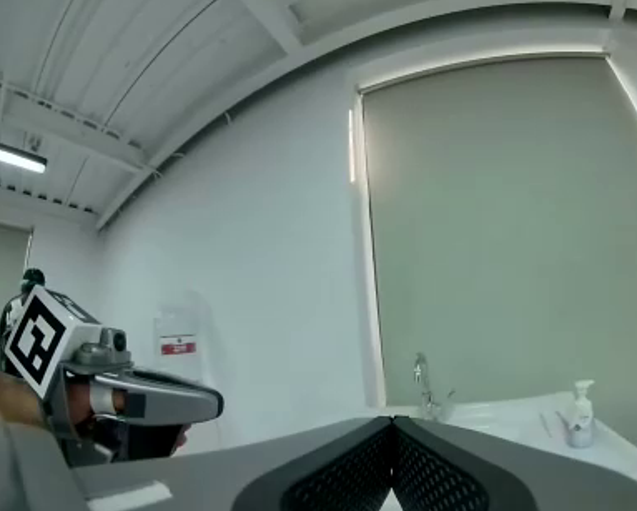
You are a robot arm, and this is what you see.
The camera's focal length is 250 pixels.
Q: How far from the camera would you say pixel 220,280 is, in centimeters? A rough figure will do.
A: 148
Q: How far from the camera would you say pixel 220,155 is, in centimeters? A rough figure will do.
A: 184
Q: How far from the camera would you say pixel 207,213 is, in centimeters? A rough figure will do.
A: 172
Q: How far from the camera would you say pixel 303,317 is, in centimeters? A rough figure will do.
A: 109
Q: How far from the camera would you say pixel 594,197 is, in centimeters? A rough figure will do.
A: 64
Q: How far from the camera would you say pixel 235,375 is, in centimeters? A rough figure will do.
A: 127
